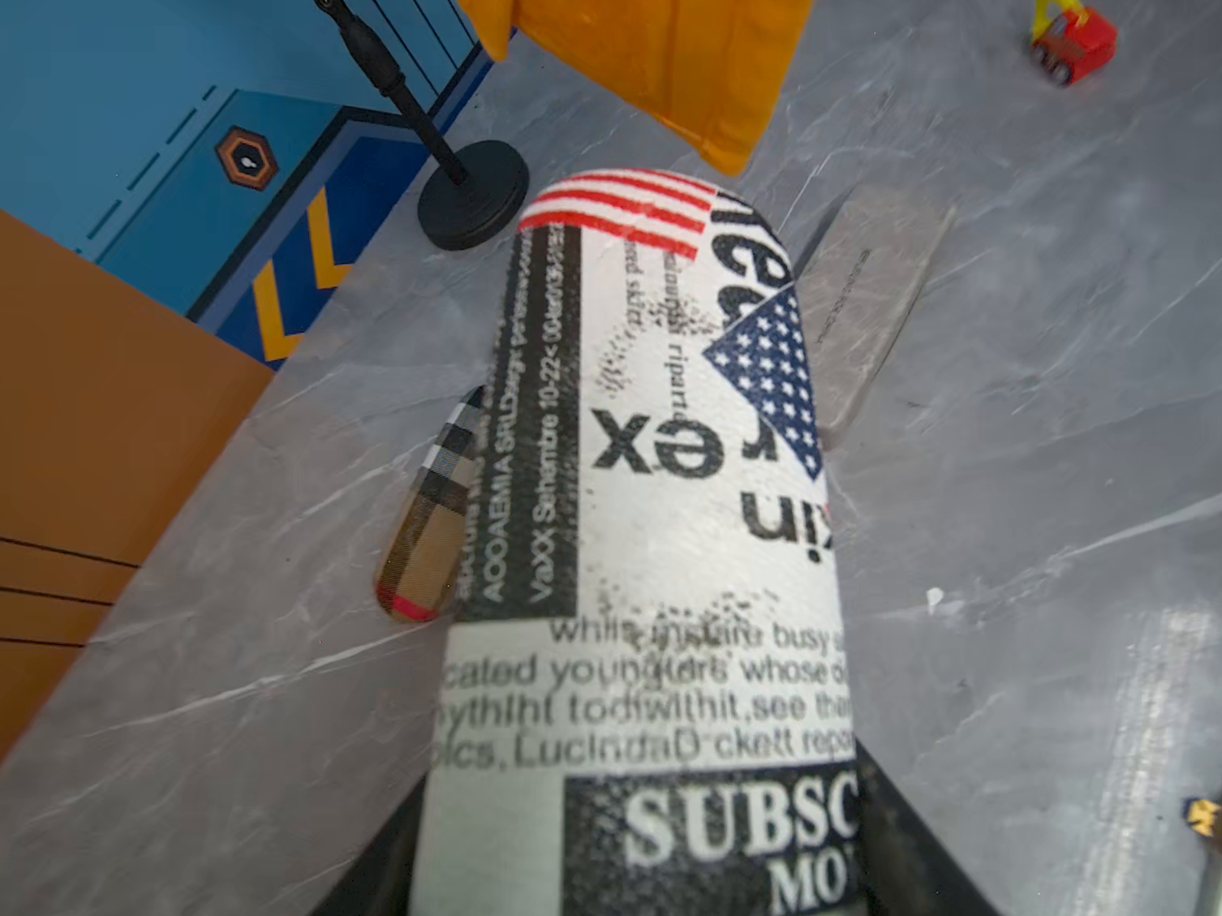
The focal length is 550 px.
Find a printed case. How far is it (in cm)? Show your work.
Position in the image: (655, 479)
Edge pixels: (463, 558), (835, 558)
Size in pixels = 835 - 463 = 372 px
Physical size: about 5.6 cm
Depth = focal length * physical size / size in pixels = 550 * 5.6 / 372 = 8.3 cm
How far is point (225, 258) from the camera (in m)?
0.47
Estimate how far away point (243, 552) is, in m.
0.45
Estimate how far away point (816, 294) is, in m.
0.34
